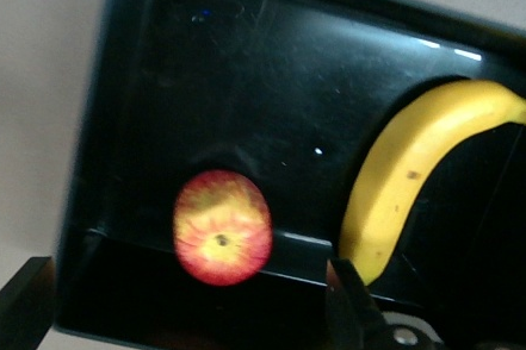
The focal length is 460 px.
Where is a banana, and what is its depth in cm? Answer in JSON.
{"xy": [458, 110], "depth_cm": 31.2}
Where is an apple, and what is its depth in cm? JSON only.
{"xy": [222, 220], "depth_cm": 29.8}
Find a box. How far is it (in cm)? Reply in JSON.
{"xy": [246, 63], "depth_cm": 34.1}
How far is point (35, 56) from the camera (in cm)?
33.9
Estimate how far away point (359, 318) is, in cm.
11.5
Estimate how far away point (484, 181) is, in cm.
36.4
